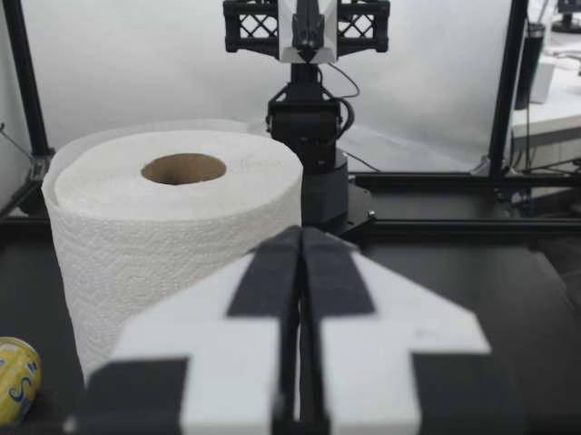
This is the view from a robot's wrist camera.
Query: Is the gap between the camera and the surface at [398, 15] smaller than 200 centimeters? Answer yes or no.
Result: Yes
